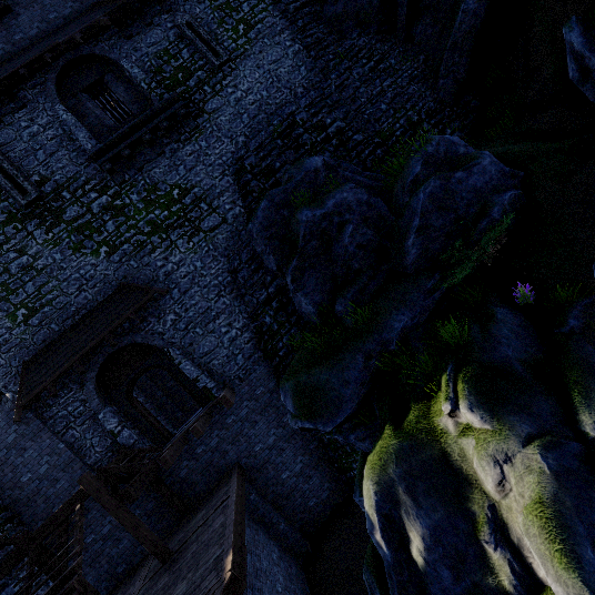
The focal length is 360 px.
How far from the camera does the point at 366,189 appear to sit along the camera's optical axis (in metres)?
13.3

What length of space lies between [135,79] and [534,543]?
1871 cm

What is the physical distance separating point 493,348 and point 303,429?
558 cm

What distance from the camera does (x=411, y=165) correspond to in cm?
1163

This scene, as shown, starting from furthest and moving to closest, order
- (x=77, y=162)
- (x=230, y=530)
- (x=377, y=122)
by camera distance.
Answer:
(x=377, y=122) > (x=77, y=162) > (x=230, y=530)

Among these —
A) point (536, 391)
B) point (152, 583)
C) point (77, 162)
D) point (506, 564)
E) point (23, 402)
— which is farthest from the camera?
point (77, 162)

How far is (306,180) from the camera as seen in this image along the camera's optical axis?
12.6m

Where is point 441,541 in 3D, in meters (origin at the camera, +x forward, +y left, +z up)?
(6.16, -2.64, -4.48)

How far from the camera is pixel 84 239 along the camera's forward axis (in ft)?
45.0

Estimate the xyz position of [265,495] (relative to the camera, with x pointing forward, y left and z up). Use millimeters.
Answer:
(13008, 1174, -7501)

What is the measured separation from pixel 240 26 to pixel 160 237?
9.89m

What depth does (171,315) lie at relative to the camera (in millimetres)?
13702

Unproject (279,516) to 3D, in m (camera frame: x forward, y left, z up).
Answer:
(12.46, 0.65, -7.98)

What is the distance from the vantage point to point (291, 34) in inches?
644

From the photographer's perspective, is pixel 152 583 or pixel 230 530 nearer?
pixel 230 530

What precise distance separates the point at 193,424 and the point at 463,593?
25.0 ft

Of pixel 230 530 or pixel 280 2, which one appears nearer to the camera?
pixel 230 530

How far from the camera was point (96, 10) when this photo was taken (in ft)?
47.3

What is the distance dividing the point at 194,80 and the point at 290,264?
9.59 m

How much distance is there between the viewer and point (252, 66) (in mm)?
15843

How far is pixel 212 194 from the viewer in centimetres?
1470

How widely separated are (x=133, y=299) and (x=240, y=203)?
5.56 metres

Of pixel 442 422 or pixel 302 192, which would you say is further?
pixel 302 192
